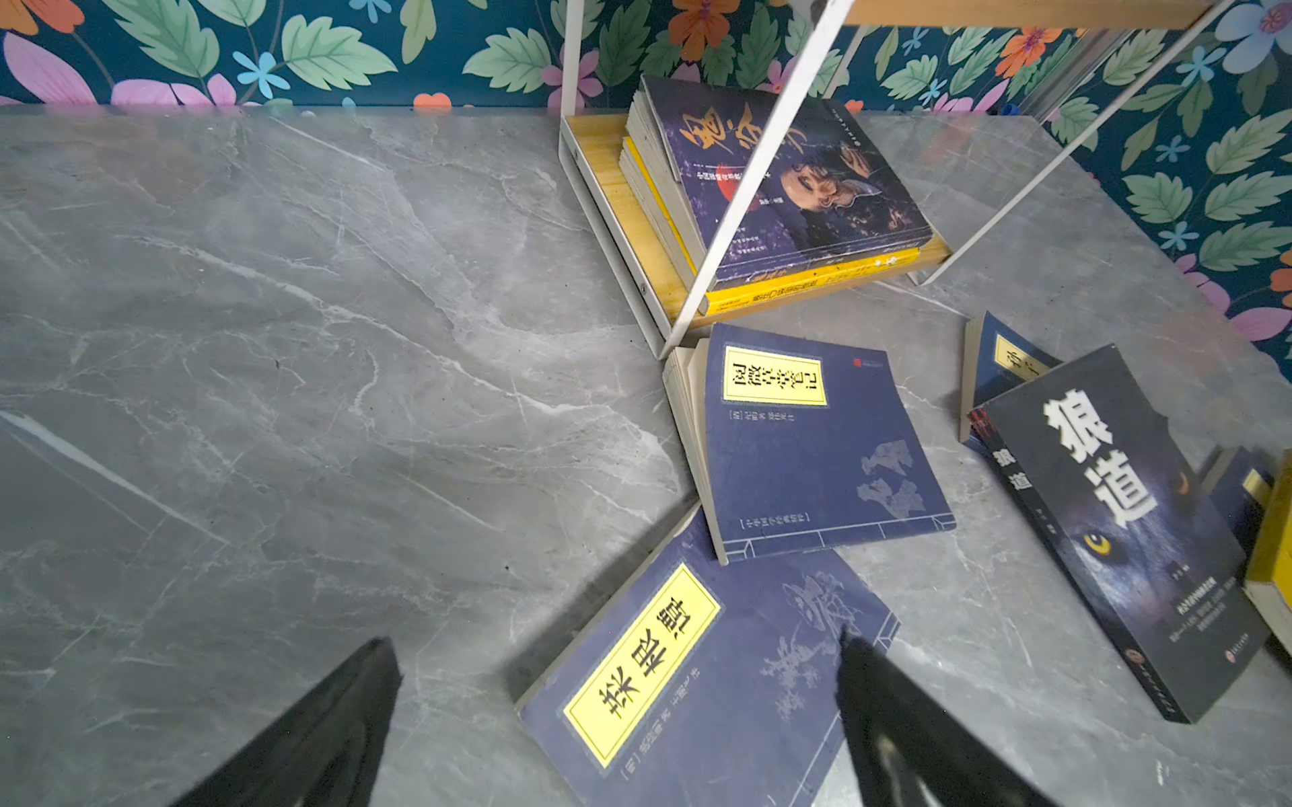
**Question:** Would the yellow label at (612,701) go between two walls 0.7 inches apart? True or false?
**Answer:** false

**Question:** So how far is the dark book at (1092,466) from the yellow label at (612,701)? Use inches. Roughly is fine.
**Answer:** 15 inches

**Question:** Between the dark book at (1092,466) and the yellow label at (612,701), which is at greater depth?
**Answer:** the dark book

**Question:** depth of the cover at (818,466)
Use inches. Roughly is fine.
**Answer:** 11 inches

